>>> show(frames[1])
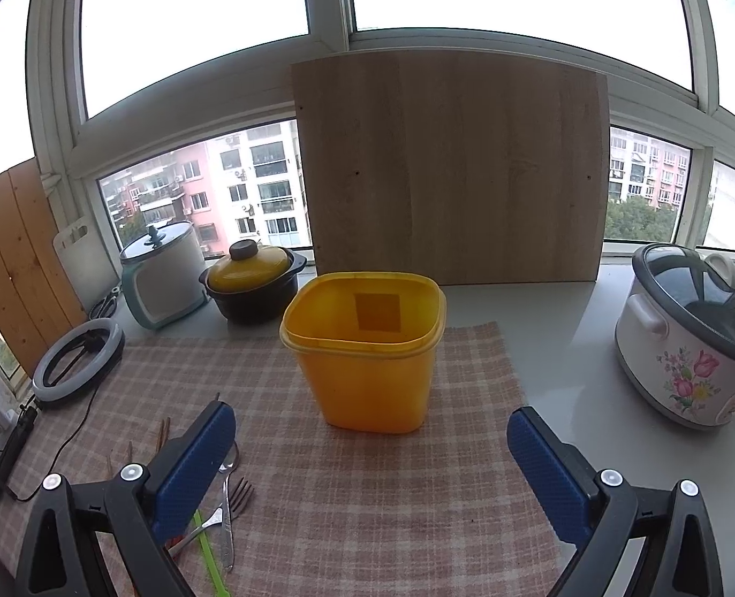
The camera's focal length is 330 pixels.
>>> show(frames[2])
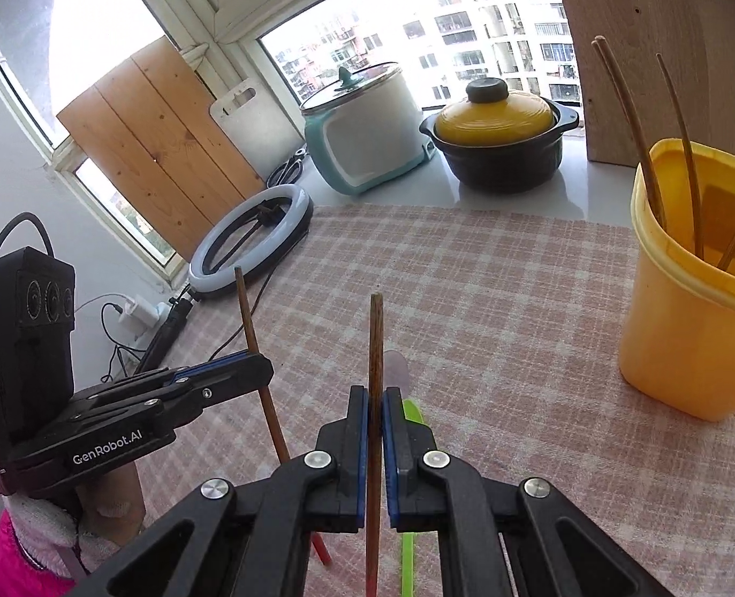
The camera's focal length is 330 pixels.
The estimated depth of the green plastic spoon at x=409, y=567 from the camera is 17 cm.
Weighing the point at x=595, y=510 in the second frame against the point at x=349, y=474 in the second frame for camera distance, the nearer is the point at x=349, y=474 in the second frame.
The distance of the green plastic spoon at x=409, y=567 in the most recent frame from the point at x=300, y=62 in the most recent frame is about 83 cm.
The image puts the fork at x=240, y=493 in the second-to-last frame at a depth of 28 cm.
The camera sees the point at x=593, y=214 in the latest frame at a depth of 28 cm.
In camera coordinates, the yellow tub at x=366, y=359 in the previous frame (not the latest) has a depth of 26 cm.
